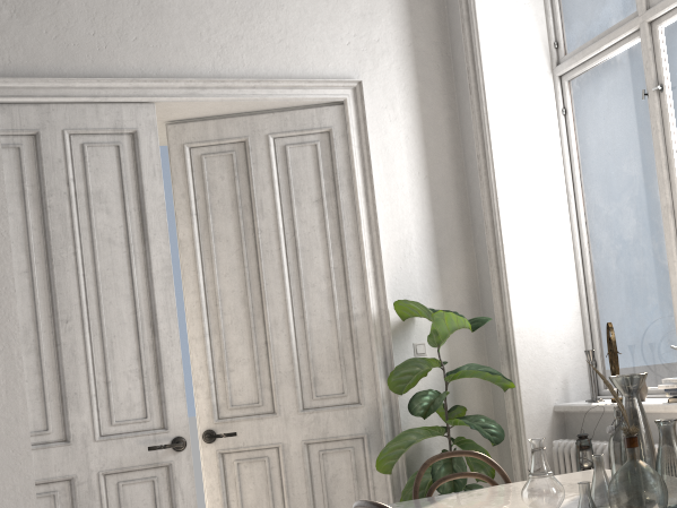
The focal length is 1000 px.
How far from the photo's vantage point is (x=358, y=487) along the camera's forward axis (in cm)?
566

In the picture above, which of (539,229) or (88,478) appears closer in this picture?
(88,478)

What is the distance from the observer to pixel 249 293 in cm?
583

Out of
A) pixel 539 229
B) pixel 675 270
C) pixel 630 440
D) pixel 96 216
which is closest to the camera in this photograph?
pixel 630 440

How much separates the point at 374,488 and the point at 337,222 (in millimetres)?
1540

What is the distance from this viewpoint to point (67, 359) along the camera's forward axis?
5211 mm

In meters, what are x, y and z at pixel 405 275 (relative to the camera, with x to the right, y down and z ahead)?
(0.39, 0.13, 5.84)

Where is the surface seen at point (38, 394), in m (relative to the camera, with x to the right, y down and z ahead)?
(-1.51, 0.71, 5.17)

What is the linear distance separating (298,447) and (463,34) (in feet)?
8.42

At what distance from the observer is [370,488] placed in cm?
565

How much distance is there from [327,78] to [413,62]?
0.56m

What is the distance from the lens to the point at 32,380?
517 centimetres

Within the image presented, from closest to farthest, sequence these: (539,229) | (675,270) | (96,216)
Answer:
(675,270) → (96,216) → (539,229)

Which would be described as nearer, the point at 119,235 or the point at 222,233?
the point at 119,235

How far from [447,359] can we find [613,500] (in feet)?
10.9

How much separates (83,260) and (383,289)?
5.39ft

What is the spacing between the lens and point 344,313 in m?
5.78

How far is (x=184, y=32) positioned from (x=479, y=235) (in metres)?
2.01

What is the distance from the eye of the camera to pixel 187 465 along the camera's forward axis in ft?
17.4

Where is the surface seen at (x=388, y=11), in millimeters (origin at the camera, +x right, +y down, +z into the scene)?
(300, -1427, 6050)

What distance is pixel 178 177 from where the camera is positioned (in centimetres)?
592

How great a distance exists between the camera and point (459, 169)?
6048 mm

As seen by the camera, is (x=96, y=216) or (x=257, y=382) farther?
(x=257, y=382)
